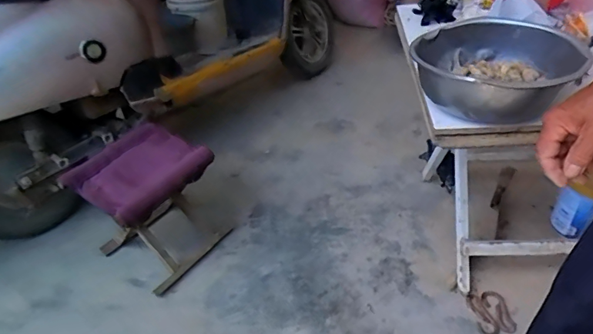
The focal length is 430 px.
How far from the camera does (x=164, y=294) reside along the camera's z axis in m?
1.10

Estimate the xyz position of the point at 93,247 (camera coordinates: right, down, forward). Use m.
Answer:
(-0.586, 0.232, 1.242)

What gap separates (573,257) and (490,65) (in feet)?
1.15

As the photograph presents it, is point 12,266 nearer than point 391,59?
Yes

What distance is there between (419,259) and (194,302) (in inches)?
23.09

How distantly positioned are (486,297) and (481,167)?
0.47m

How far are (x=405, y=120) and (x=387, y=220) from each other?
1.559 feet

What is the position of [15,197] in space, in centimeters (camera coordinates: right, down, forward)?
(-79.0, 8.7, 120.6)

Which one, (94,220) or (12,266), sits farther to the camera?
(94,220)

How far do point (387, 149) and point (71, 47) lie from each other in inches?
39.25

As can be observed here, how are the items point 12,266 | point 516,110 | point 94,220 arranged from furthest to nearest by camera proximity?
point 94,220 > point 12,266 > point 516,110

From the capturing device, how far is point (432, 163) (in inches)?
46.91

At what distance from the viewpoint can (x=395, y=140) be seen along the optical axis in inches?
58.97

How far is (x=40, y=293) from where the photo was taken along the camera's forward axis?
44.40 inches

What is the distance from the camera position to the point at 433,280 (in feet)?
3.48

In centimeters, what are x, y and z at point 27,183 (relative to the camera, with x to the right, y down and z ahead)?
(-75.1, 4.7, 119.9)

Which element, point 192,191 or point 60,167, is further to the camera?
point 192,191

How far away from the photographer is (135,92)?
4.067 ft

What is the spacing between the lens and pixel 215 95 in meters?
1.48

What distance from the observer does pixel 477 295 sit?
100.6 centimetres

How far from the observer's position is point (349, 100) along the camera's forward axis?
1.73 m

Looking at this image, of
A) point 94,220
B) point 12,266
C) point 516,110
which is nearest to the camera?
point 516,110

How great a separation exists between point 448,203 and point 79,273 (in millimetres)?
1047
